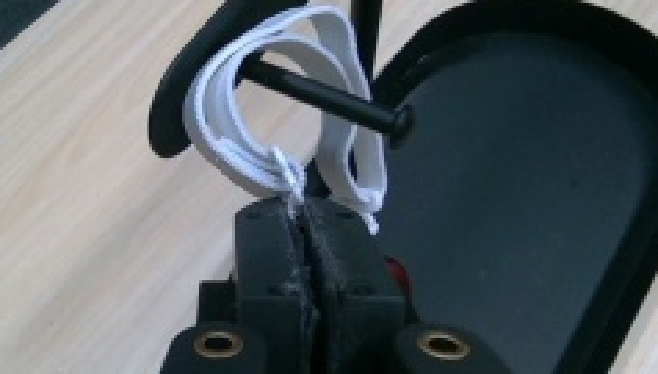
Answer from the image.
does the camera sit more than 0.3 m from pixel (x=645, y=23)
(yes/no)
yes
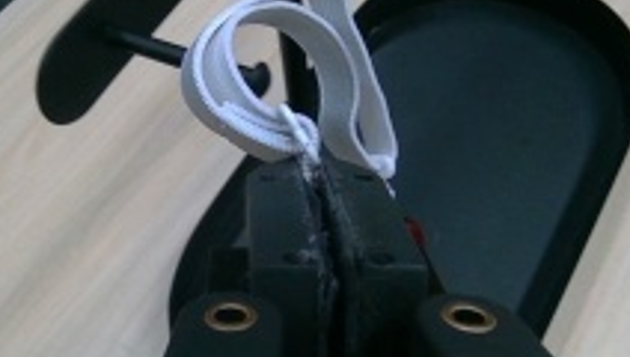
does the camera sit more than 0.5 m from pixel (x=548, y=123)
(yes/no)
no
